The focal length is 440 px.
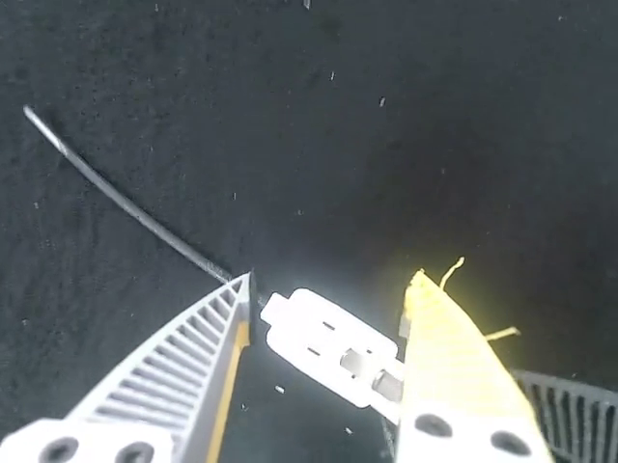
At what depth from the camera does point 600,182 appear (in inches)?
9.37

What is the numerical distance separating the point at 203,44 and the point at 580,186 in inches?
8.32

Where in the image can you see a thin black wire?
(126, 207)

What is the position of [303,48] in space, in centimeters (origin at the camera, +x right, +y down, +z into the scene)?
(0.3, -9.2, 22.9)

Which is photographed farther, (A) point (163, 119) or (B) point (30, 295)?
(A) point (163, 119)

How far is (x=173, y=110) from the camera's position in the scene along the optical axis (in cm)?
21.3

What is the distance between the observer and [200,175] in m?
0.207

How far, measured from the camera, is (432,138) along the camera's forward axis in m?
0.229

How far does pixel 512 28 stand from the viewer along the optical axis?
0.821 feet

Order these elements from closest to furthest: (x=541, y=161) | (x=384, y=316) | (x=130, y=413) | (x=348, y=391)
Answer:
(x=130, y=413)
(x=348, y=391)
(x=384, y=316)
(x=541, y=161)

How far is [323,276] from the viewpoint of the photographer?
8.13 inches

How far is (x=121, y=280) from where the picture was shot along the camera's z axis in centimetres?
19.3

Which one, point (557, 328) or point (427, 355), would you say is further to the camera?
point (557, 328)

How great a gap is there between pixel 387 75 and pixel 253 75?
0.071m

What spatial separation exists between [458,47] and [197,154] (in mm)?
154

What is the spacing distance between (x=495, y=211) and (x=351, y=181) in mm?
77

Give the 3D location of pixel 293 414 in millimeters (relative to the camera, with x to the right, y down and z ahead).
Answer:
(-2, 83, 193)

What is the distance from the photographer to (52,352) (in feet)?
0.601
